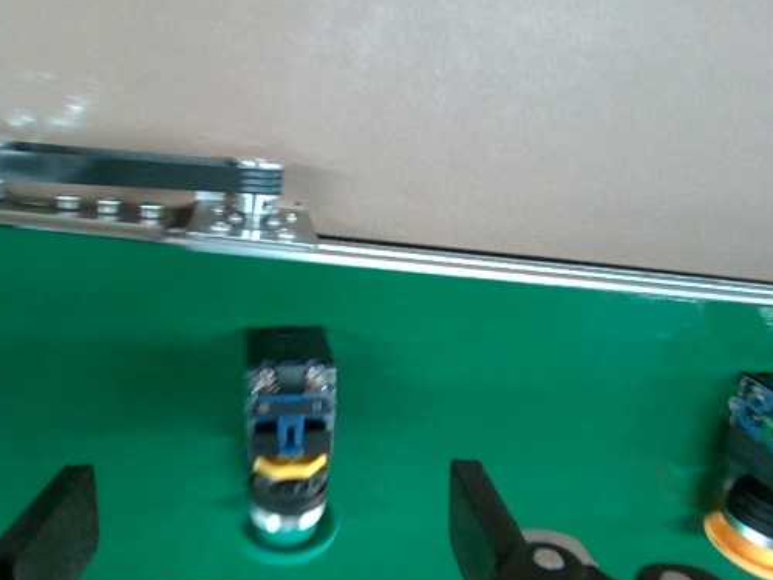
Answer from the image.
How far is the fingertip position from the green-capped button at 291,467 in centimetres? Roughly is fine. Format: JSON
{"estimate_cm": 4}

